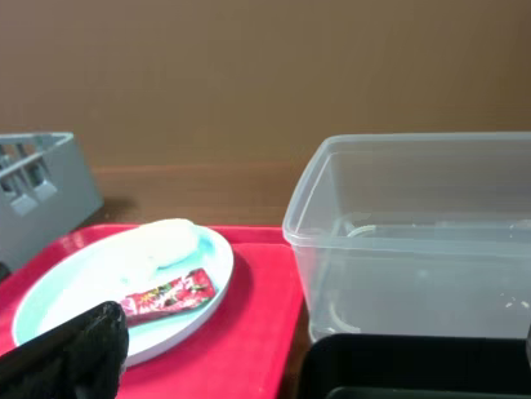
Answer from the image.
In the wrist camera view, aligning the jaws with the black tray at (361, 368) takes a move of 22 millimetres right and 165 millimetres down.
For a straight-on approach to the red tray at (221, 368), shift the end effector 79 millimetres left and 188 millimetres down.
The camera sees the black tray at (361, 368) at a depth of 277 millimetres.
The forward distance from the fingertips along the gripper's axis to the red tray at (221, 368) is 145 millimetres.
